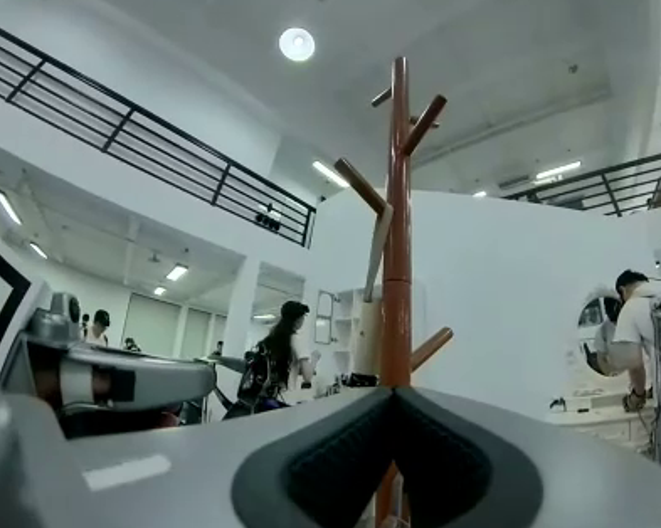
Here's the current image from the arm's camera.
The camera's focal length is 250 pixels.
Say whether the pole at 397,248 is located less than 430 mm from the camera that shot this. Yes
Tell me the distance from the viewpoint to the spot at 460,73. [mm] It's 3518 mm away.
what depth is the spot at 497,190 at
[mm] Approximately 5349 mm.
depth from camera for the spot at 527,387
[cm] Depth: 129.3 cm.
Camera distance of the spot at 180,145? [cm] It's roughly 321.7 cm from the lens.
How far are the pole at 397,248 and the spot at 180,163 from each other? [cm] Looks like 387.8 cm.
